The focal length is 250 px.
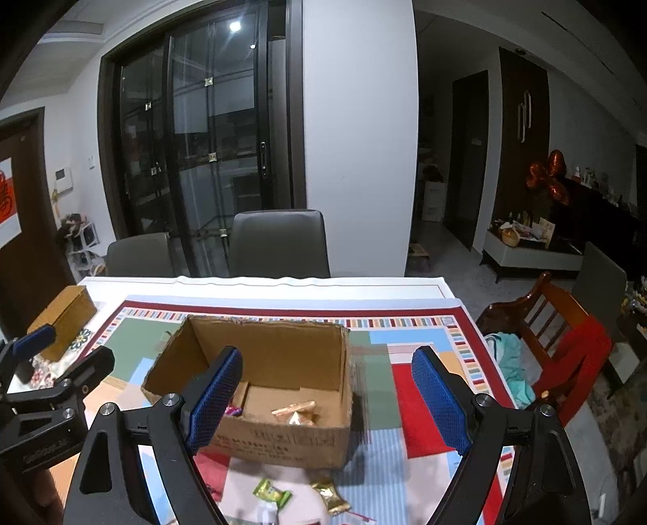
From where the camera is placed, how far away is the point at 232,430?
0.648ft

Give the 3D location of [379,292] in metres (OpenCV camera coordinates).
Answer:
(0.144, 0.076, 0.629)

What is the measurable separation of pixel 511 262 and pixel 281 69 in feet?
7.477

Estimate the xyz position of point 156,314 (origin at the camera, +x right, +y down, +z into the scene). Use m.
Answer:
(-0.451, 0.133, 0.552)

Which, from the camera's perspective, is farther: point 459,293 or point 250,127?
point 459,293

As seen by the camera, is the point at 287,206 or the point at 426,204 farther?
the point at 426,204

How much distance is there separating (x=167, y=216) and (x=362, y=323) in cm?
170.6

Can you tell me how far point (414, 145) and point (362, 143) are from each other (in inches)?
10.88

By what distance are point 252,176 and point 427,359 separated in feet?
4.929

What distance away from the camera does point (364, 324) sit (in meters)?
0.524

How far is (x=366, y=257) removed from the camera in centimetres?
148.6

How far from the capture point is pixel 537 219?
1.840 metres

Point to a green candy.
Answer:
(272,492)

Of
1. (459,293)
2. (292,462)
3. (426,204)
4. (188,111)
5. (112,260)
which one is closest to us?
(292,462)

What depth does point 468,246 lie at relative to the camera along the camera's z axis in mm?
2569

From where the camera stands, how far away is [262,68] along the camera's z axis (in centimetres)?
106.3

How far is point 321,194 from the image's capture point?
1321 mm

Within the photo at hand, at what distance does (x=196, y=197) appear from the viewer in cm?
148.4

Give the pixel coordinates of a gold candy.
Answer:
[333, 495]
